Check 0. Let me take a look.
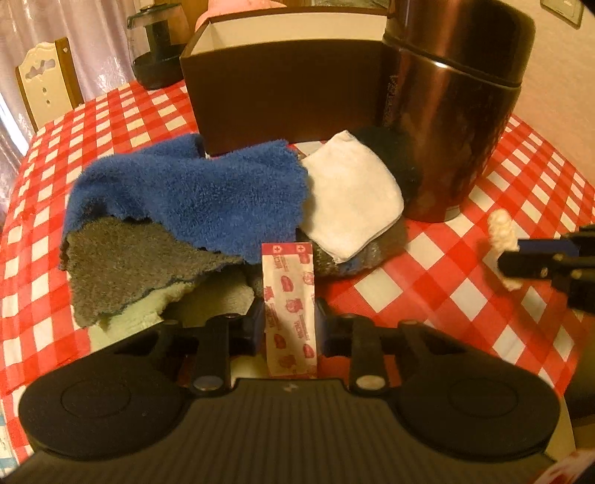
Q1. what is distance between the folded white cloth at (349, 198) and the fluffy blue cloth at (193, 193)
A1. 0.102 m.

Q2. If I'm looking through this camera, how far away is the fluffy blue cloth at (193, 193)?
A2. 0.166 m.

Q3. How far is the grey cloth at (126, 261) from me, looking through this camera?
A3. 0.149 m.

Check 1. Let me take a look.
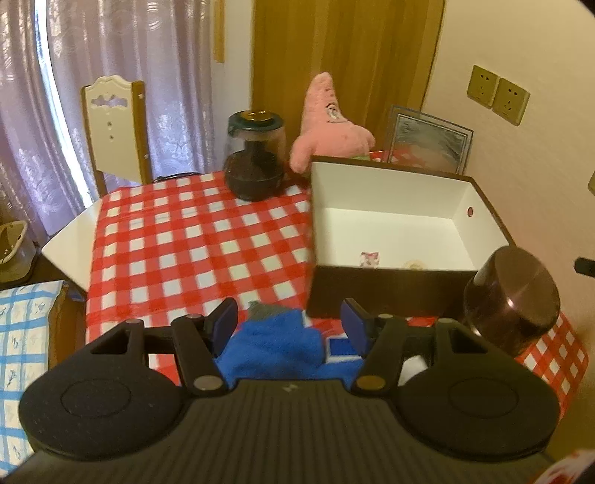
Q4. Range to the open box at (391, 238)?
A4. 0.507 m.

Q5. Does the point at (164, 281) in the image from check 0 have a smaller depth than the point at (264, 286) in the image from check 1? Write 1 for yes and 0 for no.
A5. 1

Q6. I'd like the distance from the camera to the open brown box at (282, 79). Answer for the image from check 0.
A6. 0.230 m.

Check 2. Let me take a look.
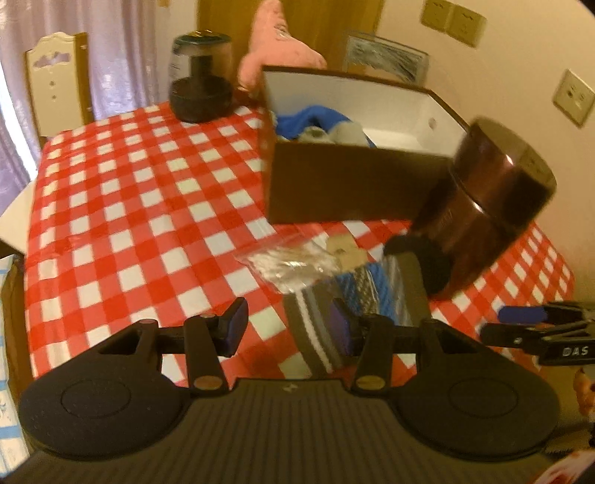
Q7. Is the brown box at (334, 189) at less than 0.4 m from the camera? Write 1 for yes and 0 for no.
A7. 1

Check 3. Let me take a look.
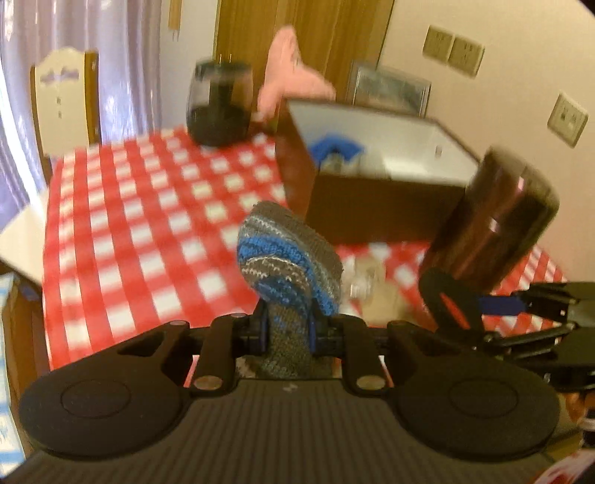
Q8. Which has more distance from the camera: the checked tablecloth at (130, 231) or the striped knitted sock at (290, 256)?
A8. The checked tablecloth.

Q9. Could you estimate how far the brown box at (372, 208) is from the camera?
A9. 0.322 m.

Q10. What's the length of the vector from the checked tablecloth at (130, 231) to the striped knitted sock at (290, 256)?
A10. 0.274 m.

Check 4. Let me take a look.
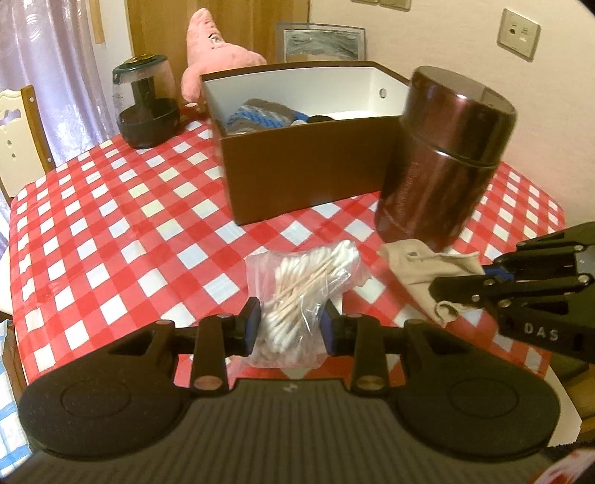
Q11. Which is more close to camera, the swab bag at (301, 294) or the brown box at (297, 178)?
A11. The swab bag.

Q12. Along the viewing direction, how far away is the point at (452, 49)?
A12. 0.427 m.

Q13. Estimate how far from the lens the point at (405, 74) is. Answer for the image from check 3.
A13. 0.656 m.

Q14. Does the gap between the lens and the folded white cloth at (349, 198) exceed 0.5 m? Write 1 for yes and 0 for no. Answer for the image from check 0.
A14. 0

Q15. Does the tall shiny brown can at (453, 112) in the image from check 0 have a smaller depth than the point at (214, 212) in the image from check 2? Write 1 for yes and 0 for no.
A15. 1

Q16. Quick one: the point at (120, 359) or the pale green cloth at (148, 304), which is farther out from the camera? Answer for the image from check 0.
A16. The pale green cloth at (148, 304).

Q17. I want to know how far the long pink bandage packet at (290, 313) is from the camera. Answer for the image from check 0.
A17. 0.152 m.

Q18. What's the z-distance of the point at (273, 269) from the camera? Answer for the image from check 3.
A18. 0.143 m.

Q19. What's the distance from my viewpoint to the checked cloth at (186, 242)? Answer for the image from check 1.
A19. 0.467 m.

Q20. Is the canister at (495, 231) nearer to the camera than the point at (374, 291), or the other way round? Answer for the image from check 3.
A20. The canister at (495, 231).

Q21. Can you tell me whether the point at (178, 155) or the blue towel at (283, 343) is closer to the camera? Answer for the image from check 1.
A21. The blue towel at (283, 343).

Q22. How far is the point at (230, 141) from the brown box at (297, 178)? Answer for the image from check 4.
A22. 0.094 m.

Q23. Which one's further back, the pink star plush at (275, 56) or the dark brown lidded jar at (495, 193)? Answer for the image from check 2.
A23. The pink star plush.

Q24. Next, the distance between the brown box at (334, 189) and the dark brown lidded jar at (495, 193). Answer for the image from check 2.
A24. 0.174 m.

